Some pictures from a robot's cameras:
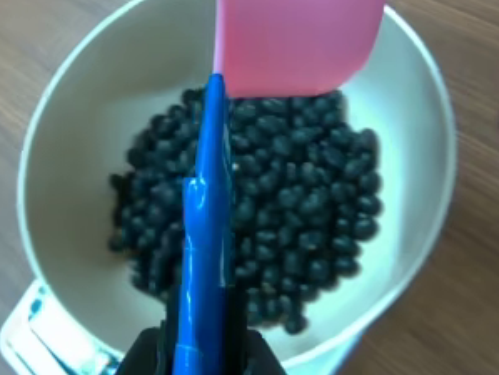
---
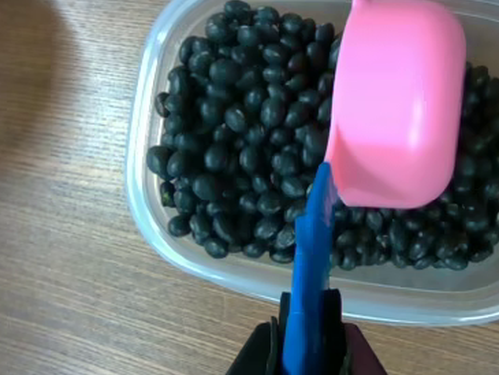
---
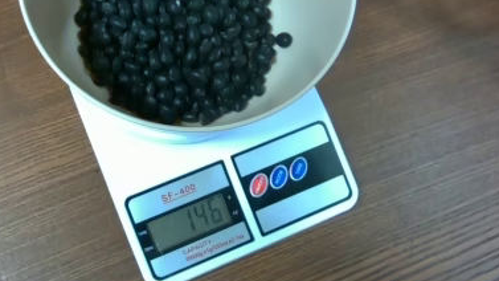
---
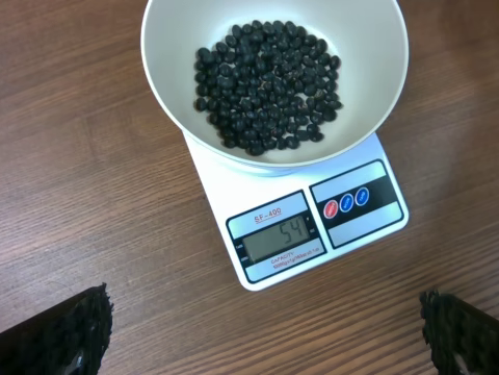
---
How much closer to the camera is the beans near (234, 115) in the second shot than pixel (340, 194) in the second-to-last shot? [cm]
12.6 cm
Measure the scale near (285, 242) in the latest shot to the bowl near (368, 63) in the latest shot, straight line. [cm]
15.1 cm
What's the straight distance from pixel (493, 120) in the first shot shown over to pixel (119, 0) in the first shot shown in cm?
25.9 cm
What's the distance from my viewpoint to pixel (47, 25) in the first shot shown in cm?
39.0 cm
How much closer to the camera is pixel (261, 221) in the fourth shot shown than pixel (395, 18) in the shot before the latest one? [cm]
8.3 cm
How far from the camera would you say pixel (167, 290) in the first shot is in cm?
24.5 cm
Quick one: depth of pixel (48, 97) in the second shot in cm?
27.4 cm
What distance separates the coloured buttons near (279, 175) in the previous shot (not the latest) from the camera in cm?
28.5 cm
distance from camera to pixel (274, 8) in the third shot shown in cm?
28.4 cm
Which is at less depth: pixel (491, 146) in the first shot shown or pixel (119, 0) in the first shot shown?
Pixel (491, 146) in the first shot shown
